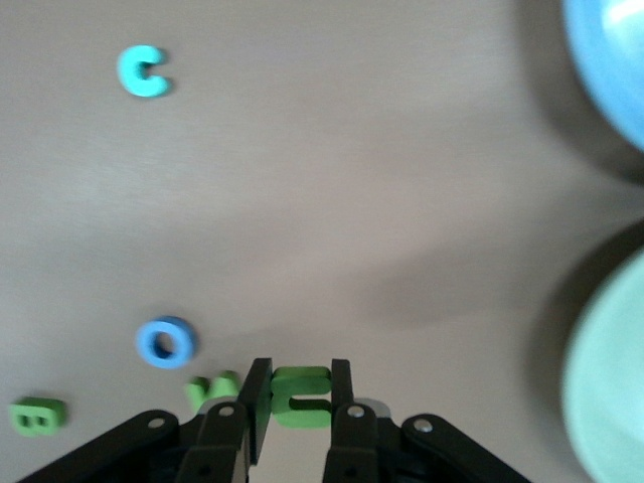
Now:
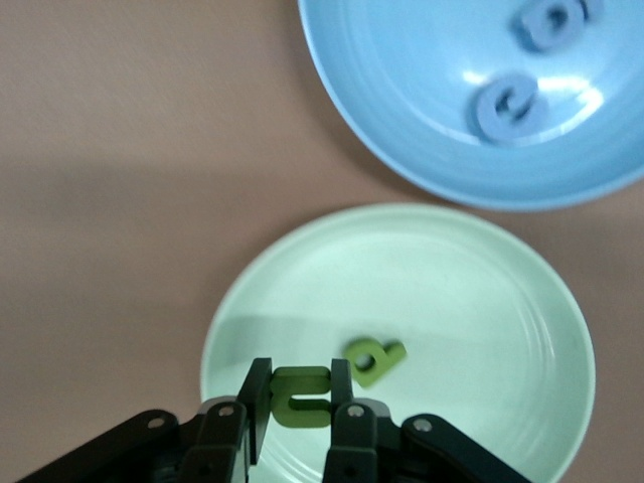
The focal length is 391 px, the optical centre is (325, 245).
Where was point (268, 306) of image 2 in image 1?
[595, 336]
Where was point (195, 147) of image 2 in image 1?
[480, 224]
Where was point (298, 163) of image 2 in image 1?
[578, 201]
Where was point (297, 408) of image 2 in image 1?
moved
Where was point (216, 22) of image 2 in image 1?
[472, 111]
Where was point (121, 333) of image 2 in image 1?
[451, 404]
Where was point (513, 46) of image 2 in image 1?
out of view
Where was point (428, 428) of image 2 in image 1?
on the gripper
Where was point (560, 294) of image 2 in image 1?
out of view
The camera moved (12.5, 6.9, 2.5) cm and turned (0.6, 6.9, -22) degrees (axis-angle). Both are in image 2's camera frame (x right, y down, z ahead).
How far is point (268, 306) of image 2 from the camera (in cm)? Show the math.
Match in image 1: (595, 336)
Lens distortion: small
Corrected for the turn = (595, 336) rotated by (-0.6, -6.9, 22) degrees = (483, 415)
Disparity in x = 483 - 268 = 215 px
Pixels from centre = 483 - 325 = 158 px
Depth = (focal length · move right - pixels from centre · move ahead) / disparity = (391 · 12.5 - 158 · 2.5) / 215 = (4887.5 - 395) / 215 = 4492.5 / 215 = 20.9 cm
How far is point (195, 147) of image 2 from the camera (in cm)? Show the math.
Match in image 1: (480, 224)
Lens distortion: small
Corrected for the turn = (480, 224) rotated by (-0.6, -6.9, 22) degrees = (425, 277)
Disparity in x = 425 - 195 = 230 px
Pixels from centre = 425 - 325 = 100 px
Depth = (focal length · move right - pixels from centre · move ahead) / disparity = (391 · 12.5 - 100 · 2.5) / 230 = (4887.5 - 250) / 230 = 4637.5 / 230 = 20.2 cm
